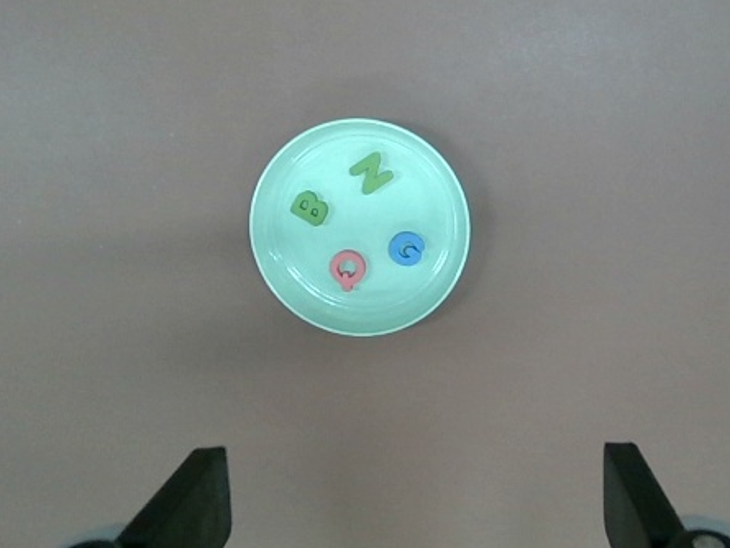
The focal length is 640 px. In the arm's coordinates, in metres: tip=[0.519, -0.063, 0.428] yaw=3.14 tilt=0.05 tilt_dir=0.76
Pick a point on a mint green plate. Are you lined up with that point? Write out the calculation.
Mint green plate: pixel (358, 205)
Where the gripper would land: (459, 220)
Offset right in the picture ≈ -0.093 m
Offset up in the picture ≈ 0.013 m
Picture right, in the arm's axes = (cos(yaw), sin(yaw)) = (cos(3.14), sin(3.14)) = (-1.000, 0.002)
Picture up, in the arm's axes = (-sin(yaw), cos(yaw)) = (-0.002, -1.000)
Move = offset right × picture right + offset up × picture up = -0.093 × (-1.000, 0.002) + 0.013 × (-0.002, -1.000) = (0.093, -0.013) m
New position = tip + move = (0.519, -0.063) + (0.093, -0.013) = (0.612, -0.076) m
Length of the move = √(0.093² + (-0.013)²) = 0.094 m
Lined up (within 0.02 m)? 0.094 ≥ 0.02, so no
